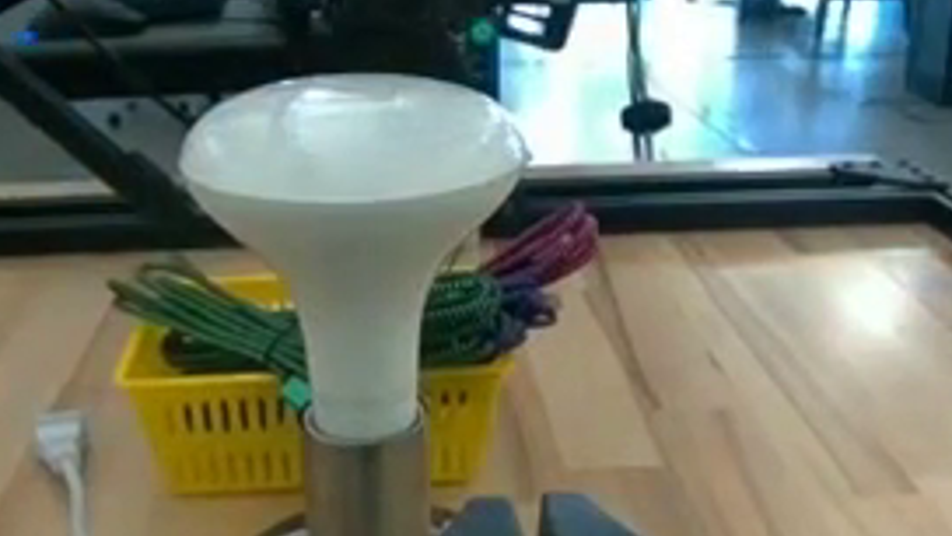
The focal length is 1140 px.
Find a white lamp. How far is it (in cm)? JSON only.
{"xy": [348, 169], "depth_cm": 28.2}
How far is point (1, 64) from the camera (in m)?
0.699
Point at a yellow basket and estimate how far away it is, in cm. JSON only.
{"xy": [215, 415], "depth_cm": 43.0}
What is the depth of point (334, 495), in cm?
34.2
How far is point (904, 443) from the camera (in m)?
0.485
